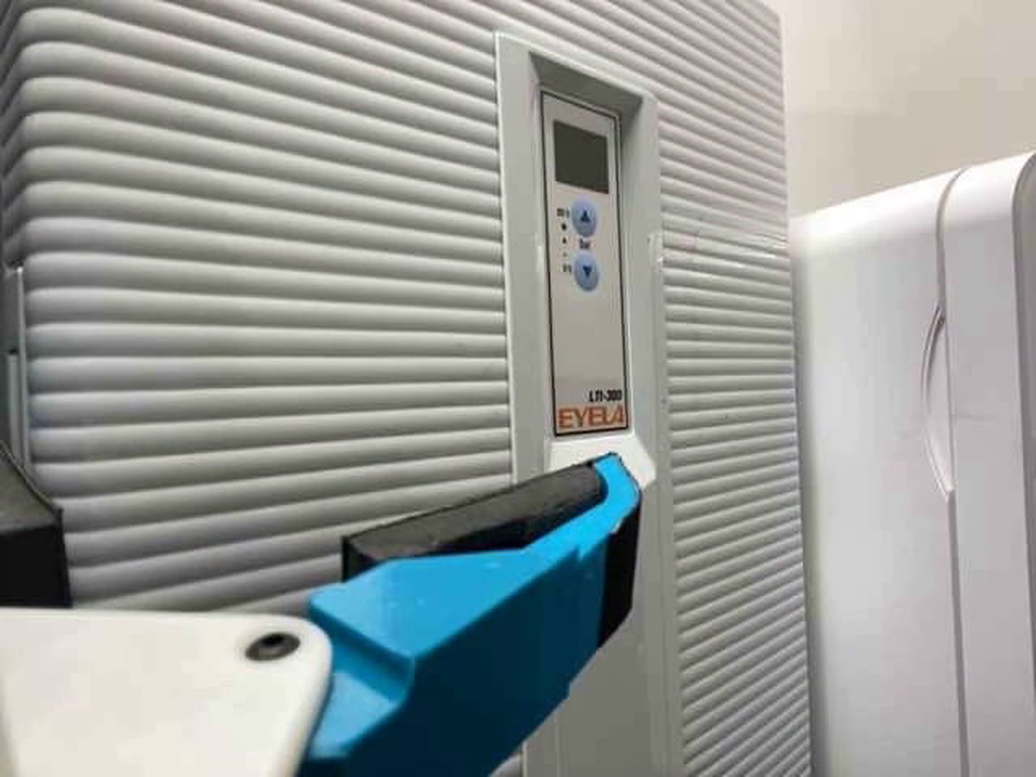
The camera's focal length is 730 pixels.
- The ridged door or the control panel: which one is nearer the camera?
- The ridged door.
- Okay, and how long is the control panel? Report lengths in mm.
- 111mm.
